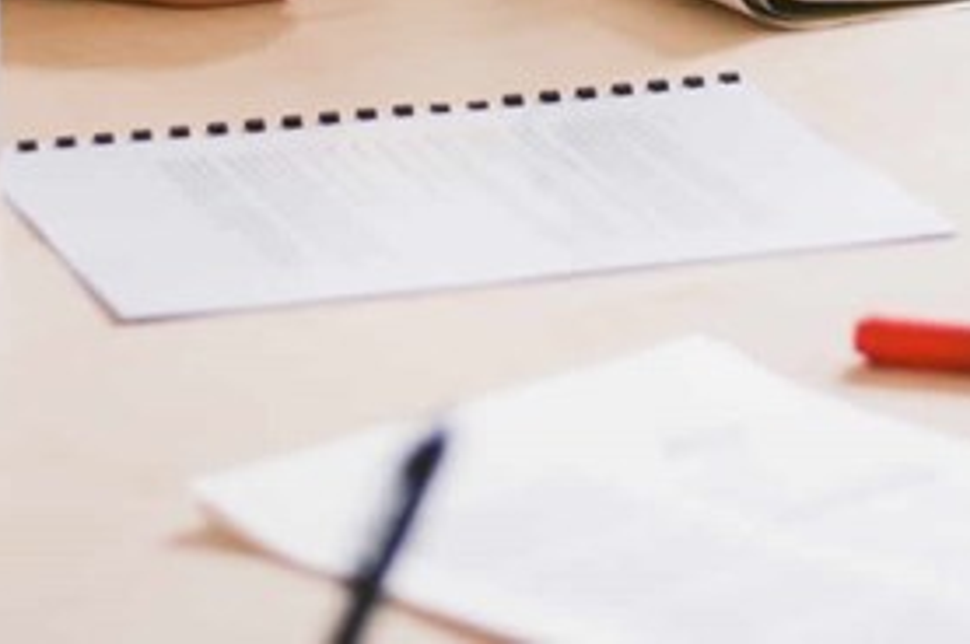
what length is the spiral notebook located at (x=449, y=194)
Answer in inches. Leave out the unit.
11.4

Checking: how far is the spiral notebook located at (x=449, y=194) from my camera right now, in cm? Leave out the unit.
142.8

